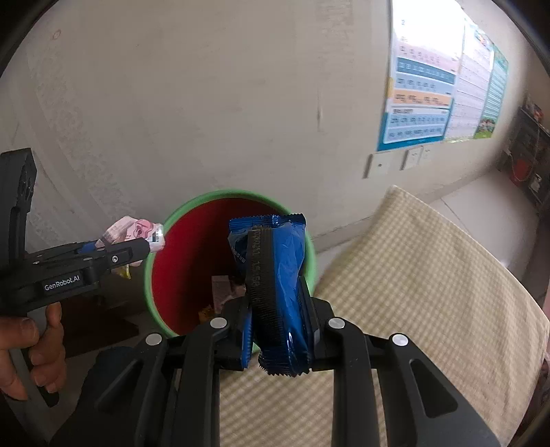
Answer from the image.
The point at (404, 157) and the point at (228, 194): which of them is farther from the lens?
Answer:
The point at (404, 157).
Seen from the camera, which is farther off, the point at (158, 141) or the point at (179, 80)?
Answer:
The point at (158, 141), by depth.
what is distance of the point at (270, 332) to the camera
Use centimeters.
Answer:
8.3cm.
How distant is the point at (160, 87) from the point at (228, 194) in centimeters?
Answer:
It's about 22.3cm.
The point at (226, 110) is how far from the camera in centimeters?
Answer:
It's 32.5cm away.
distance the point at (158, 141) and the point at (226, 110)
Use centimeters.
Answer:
I'd say 13.6cm.
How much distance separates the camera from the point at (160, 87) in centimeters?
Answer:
Close to 24.4cm.
